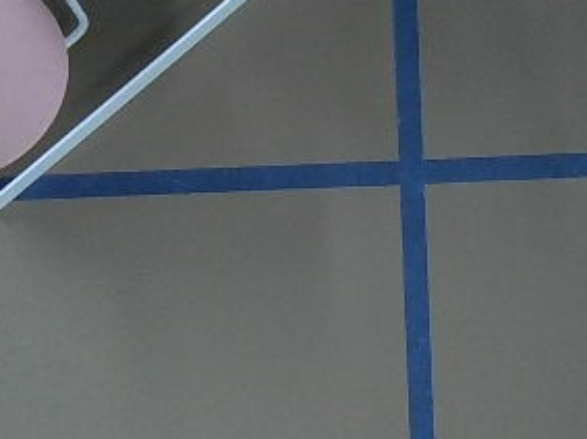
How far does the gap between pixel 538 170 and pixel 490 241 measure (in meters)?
0.034

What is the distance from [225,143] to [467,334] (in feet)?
0.411

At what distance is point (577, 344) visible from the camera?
382 mm

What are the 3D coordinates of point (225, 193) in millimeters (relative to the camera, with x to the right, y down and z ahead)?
(-28, -10, 396)

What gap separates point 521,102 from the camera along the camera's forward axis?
0.391 m

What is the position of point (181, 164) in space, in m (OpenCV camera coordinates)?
(-0.045, -0.022, 0.398)

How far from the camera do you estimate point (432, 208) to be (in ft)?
1.280

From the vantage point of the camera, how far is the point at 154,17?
1.320 ft

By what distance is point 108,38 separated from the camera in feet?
1.322

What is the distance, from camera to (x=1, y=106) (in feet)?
1.028

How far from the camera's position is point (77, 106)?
1.318ft

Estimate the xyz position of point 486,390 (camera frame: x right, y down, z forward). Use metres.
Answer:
(0.078, 0.069, 0.383)

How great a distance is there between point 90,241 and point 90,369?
2.06 inches

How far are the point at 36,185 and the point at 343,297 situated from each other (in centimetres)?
13.3

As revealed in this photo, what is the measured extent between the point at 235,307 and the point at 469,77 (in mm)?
133

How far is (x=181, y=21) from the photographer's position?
1.318 ft

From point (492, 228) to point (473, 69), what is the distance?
65 mm

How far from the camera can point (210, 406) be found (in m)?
0.389
